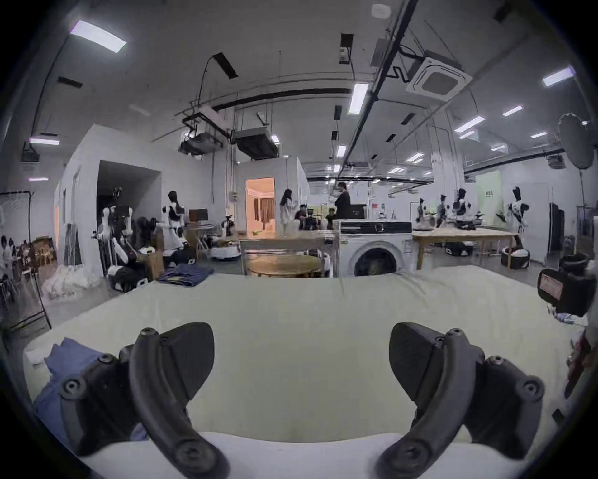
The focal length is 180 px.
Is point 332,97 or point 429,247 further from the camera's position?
point 332,97

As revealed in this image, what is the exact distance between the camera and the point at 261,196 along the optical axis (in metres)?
6.869

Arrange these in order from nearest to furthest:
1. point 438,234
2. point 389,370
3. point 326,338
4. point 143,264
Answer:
point 389,370, point 326,338, point 438,234, point 143,264

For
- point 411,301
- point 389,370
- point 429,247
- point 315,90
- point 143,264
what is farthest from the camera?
point 429,247

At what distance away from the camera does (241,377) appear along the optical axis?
27.1cm

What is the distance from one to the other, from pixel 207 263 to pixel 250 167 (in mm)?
4169

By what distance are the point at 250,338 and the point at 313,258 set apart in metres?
1.502

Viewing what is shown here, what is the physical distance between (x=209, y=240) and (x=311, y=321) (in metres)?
3.842

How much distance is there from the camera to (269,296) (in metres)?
0.678

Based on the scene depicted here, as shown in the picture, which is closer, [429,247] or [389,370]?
[389,370]

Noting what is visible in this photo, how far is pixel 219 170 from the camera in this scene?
5.486 metres

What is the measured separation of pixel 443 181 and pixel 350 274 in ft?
20.801

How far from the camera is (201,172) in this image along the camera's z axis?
5274 mm

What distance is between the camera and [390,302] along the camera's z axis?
55.7 cm

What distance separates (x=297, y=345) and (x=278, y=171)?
6.370m

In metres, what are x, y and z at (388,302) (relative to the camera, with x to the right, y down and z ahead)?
(0.323, 0.224, 0.566)

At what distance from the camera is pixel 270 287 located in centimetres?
77.5

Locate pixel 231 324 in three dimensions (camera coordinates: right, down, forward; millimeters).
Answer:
(-200, 249, 465)

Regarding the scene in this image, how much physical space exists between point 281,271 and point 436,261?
10.926 feet

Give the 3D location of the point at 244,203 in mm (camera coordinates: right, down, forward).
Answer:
(-2013, -1356, 6288)

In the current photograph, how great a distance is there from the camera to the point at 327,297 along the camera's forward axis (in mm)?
653

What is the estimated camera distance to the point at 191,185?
190.90 inches

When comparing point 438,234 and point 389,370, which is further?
point 438,234
